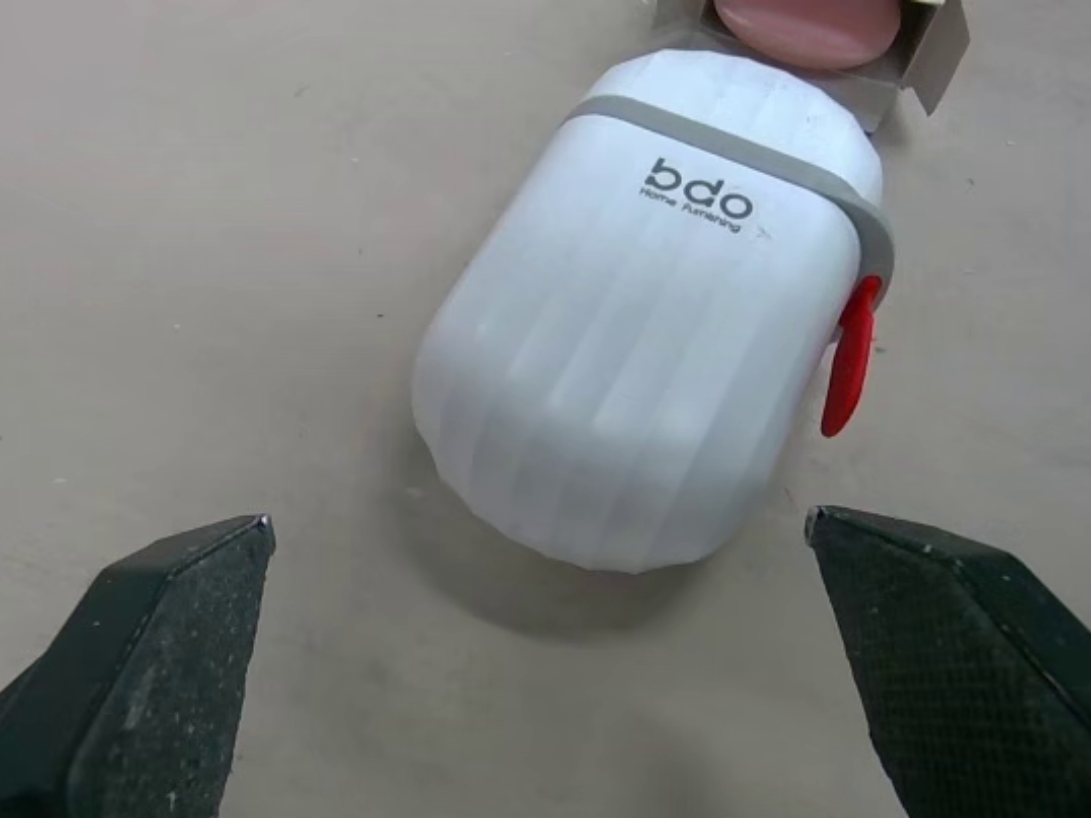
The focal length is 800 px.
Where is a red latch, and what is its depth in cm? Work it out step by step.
Pixel: (848, 356)
Endpoints: (836, 434), (867, 277)
Span in the image = sqrt((867 - 836)^2 + (434 - 277)^2) = 160 px
Real span: about 3.0 cm
Depth = focal length * real span / span in the image = 800 * 3.0 / 160 = 15.0 cm
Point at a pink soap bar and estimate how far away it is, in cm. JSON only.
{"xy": [808, 31], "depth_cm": 19.1}
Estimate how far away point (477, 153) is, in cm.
19.9
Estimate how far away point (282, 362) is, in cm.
16.6
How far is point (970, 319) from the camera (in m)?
0.18
